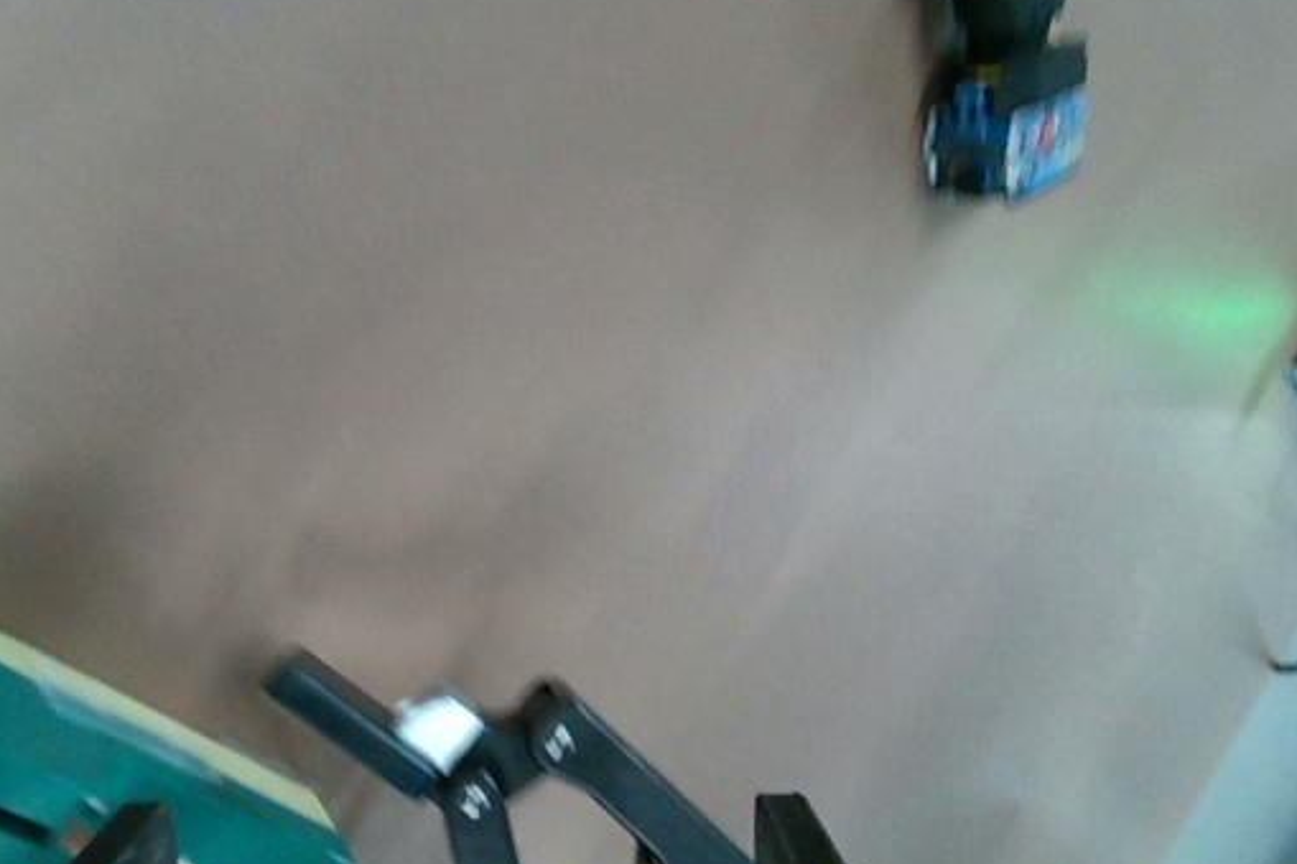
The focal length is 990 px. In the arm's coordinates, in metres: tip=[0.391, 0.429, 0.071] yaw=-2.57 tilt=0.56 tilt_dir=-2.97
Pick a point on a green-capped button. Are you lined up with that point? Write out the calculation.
Green-capped button: at (1012, 57)
Going straight down, the gripper lands at: (372, 698)
Error right in the image ≈ 0.203 m
Error up in the image ≈ 0.125 m
Image right, in the arm's axes = (cos(yaw), sin(yaw)) = (cos(-2.57), sin(-2.57)) = (-0.841, -0.541)
Image up, in the arm's axes = (-sin(yaw), cos(yaw)) = (0.541, -0.841)
Move = error right × image right + error up × image up = 0.203 × (-0.841, -0.541) + 0.125 × (0.541, -0.841) = (-0.103, -0.215) m
Target = tip + move = (0.391, 0.429) + (-0.103, -0.215) = (0.288, 0.214) m
Length of the move = √((-0.103)² + (-0.215)²) = 0.238 m
Lined up (within 0.02 m)? 0.238 ≥ 0.02, so no
